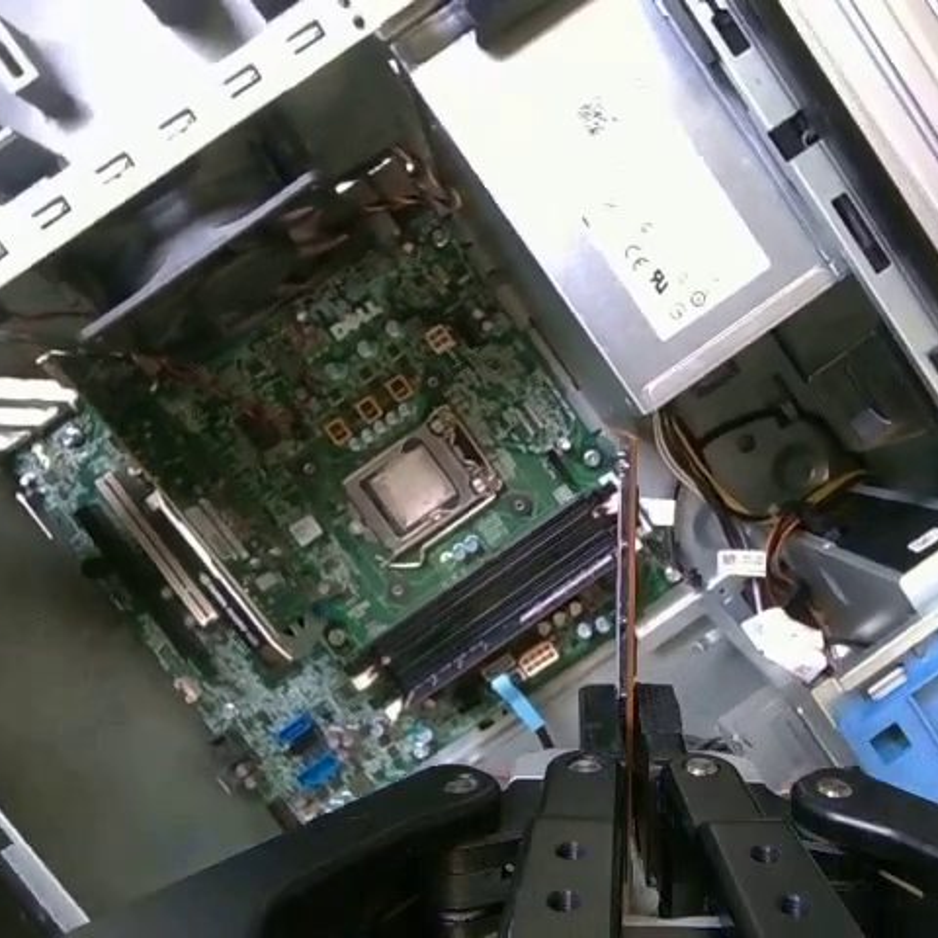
| width (the processor socket at (434, 477)) | 3 inches |
| the processor socket at (434, 477) depth value | 15 inches |
